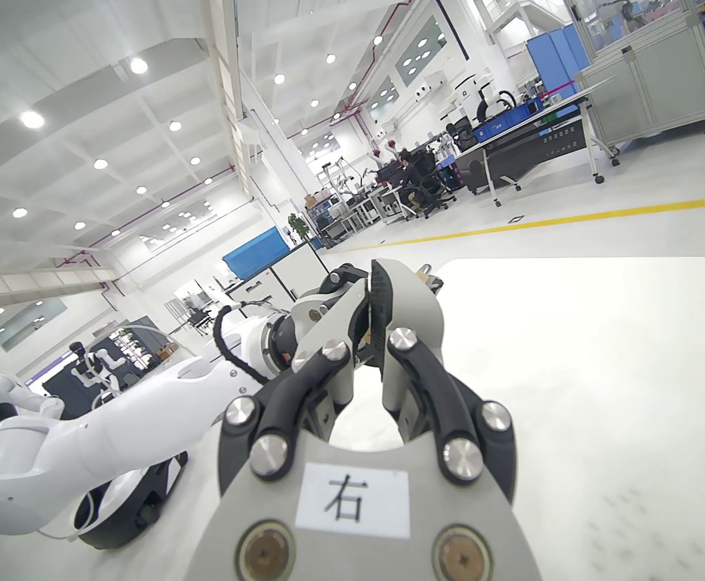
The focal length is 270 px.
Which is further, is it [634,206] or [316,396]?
[634,206]

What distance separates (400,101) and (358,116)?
1.020 metres

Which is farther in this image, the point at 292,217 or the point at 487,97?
the point at 292,217

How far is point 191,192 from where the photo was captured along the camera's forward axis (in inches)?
228.91

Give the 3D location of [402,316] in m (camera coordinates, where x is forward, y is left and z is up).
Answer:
(0.097, -0.019, -0.015)

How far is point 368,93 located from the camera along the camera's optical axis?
6079 millimetres

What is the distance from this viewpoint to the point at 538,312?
0.355 metres

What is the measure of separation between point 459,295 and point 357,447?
0.324 m

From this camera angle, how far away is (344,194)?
5844 mm

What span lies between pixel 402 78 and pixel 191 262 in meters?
6.227

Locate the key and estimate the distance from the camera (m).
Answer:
[362,332], 0.112 m

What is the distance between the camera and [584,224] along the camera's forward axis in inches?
64.94

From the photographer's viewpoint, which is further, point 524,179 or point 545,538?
point 524,179

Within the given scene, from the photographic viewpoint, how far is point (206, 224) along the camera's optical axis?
230.60 inches

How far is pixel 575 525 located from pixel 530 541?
3.4cm

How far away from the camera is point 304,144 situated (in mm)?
6022

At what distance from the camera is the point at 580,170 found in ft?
7.868

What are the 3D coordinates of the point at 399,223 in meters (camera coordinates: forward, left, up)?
(4.946, -0.892, 0.981)
